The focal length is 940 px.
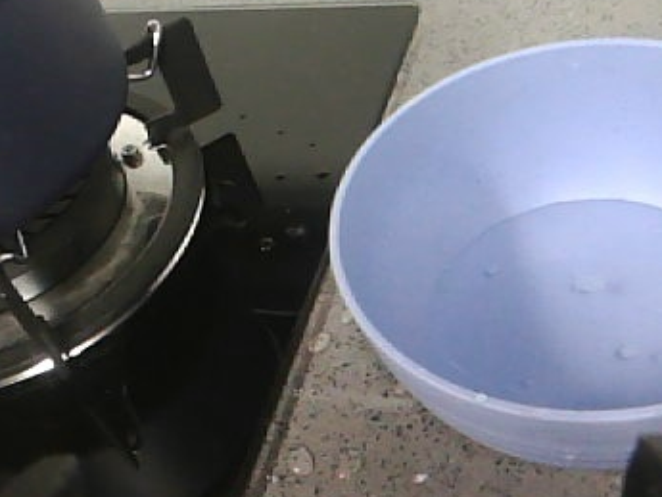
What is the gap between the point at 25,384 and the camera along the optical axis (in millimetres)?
355

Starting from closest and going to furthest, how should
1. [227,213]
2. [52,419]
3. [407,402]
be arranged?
[407,402] < [52,419] < [227,213]

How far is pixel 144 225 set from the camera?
0.393 m

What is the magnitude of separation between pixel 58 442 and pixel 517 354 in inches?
6.48

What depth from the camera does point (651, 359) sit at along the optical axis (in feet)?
0.972

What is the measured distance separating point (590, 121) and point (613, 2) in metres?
0.150

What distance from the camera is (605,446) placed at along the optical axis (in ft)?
0.751

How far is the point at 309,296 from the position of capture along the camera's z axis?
358 millimetres

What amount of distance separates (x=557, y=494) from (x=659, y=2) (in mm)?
255

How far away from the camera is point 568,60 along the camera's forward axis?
31.1 centimetres

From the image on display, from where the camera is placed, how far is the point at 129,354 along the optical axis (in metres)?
0.359

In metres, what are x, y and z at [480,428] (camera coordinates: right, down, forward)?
(0.039, 0.047, 0.244)

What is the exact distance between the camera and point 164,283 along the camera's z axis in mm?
374

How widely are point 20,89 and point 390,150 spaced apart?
11.9cm

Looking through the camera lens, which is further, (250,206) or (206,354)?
(250,206)

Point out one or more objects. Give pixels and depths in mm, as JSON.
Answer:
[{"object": "thin puddle", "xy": [611, 288], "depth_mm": 319}]

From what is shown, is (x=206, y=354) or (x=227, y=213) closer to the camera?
(x=206, y=354)

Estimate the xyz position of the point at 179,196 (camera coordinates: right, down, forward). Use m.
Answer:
(-0.064, -0.022, 0.401)
